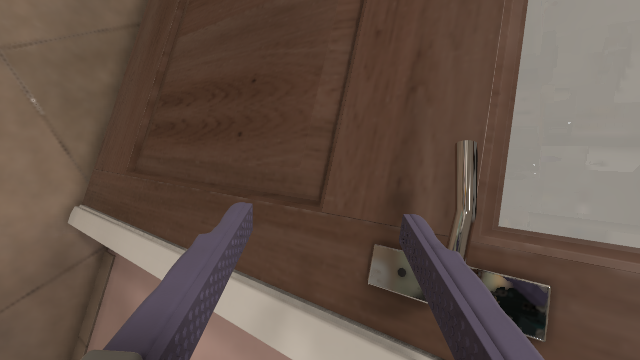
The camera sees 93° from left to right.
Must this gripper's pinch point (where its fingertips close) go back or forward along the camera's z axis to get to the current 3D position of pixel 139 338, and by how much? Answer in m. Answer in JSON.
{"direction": "back", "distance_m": 0.092}

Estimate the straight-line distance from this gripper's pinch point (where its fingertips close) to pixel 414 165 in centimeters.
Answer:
18.5

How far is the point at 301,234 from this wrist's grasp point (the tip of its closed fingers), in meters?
0.225

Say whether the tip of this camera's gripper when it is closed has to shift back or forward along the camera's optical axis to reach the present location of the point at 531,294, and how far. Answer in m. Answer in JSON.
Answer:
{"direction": "forward", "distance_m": 0.068}

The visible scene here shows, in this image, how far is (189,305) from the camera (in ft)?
0.288

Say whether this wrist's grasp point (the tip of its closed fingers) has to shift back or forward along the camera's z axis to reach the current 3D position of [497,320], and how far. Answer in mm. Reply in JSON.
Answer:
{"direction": "back", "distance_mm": 77}

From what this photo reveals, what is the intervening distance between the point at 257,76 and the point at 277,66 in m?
0.047

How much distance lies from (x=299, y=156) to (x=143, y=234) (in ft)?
1.339

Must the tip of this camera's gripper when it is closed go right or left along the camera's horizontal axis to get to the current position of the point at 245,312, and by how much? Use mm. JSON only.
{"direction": "left", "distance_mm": 99}

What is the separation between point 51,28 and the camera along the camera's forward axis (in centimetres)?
79.6

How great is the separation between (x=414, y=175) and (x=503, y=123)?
0.094m

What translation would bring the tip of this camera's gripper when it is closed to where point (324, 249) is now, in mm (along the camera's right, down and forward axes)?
(2, 59, 193)

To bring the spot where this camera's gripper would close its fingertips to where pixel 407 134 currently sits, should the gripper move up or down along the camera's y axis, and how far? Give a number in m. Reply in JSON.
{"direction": "up", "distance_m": 0.073}

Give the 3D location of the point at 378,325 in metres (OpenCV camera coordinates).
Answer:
(0.058, 0.144, 0.302)

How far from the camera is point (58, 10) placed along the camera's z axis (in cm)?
80.4

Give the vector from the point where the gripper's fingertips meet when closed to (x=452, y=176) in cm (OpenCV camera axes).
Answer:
(12.5, -2.7, 12.8)

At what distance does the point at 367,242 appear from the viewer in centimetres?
33.0

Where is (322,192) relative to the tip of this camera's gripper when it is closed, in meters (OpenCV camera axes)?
(-0.001, -0.007, 0.221)

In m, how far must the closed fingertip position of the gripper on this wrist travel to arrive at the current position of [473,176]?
0.130

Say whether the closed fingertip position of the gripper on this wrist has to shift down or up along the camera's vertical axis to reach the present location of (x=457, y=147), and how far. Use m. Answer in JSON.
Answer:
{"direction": "up", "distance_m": 0.049}
